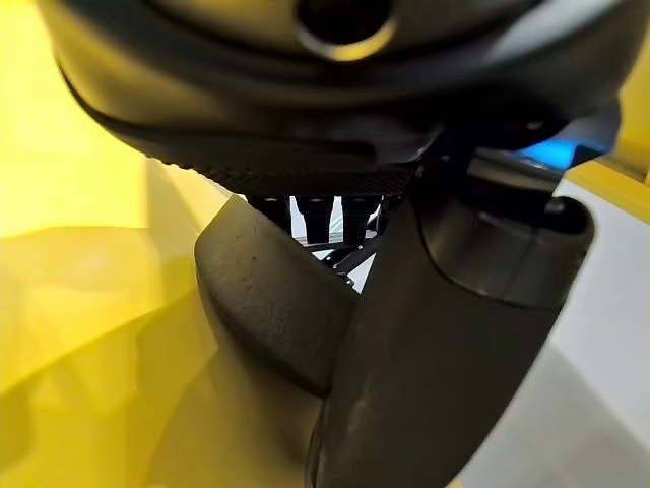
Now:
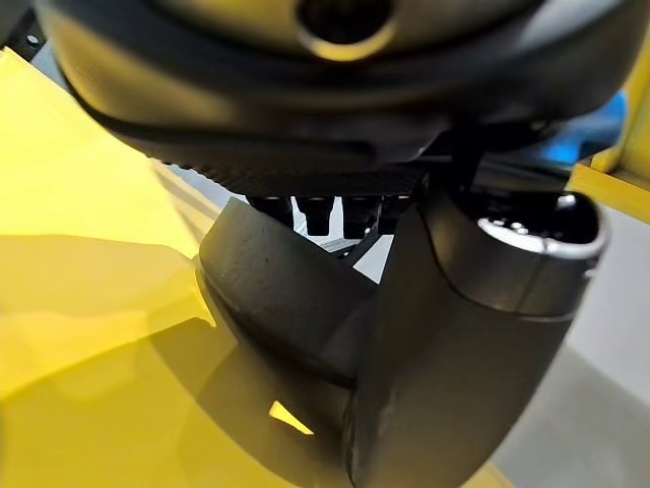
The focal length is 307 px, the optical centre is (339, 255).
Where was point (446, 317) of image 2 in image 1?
on the gripper
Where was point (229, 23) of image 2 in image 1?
on the gripper
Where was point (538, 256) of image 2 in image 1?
moved
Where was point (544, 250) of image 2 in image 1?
moved
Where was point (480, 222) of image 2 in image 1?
moved
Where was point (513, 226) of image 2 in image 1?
moved
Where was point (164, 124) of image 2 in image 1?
on the gripper
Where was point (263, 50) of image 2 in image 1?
on the gripper
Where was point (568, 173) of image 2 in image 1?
on the gripper
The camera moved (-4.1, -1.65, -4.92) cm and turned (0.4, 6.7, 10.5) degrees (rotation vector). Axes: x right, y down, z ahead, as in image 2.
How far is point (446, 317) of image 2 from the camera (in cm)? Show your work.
Match in image 1: it moves with the camera, so can't triangulate
Depth ≈ 6.1 cm
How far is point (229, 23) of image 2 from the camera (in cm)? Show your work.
Match in image 1: it moves with the camera, so can't triangulate
Depth ≈ 4.5 cm
